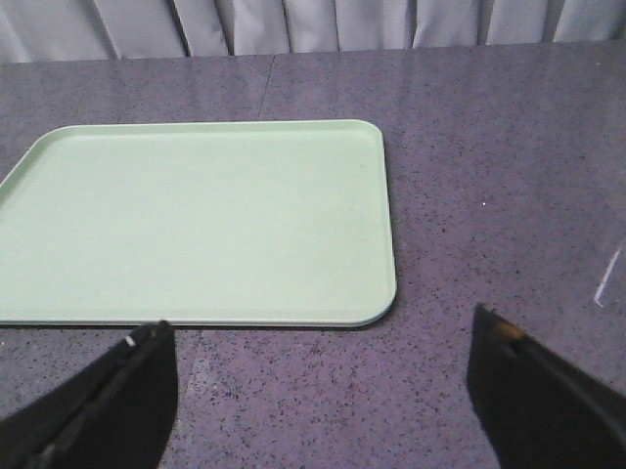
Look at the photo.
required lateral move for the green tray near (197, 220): left
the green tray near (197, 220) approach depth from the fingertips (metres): 0.306
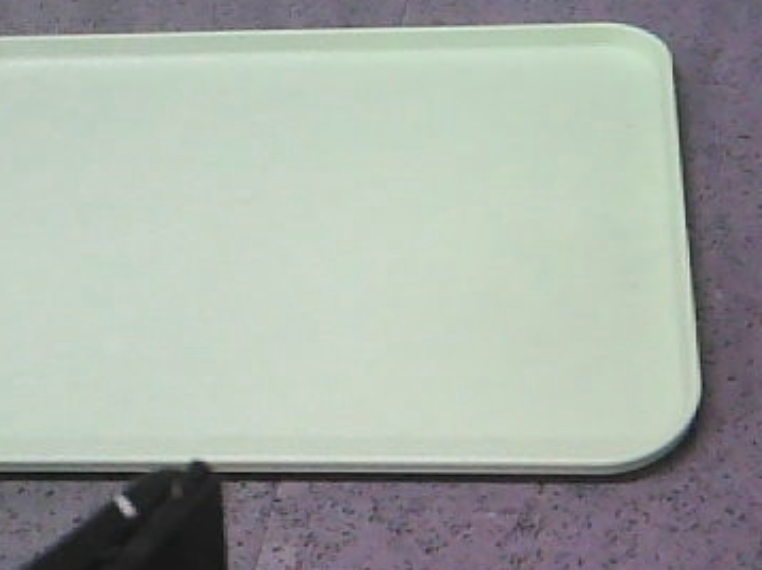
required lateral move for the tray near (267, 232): left
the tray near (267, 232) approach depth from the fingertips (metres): 0.311
